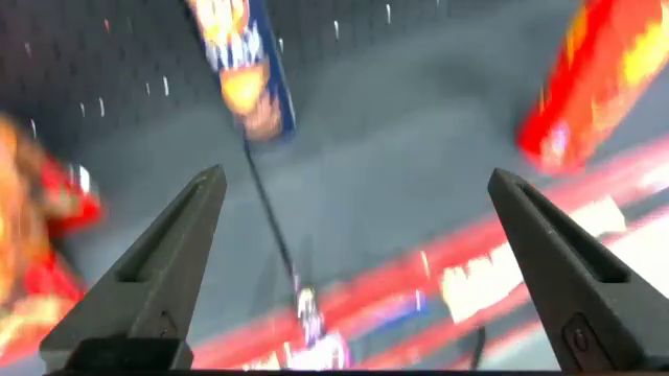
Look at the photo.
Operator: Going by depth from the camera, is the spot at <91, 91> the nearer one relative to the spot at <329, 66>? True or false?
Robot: True.
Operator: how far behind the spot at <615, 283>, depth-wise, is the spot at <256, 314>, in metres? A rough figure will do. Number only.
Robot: 0.20
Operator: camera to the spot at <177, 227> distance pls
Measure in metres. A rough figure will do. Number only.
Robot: 0.10
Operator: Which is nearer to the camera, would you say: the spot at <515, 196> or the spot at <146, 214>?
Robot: spot at <515, 196>
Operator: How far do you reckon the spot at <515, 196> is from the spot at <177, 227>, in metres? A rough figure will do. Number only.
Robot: 0.10
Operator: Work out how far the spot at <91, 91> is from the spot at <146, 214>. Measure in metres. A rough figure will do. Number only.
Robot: 0.18
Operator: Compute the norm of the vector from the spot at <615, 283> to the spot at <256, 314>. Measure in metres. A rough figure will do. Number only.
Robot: 0.25
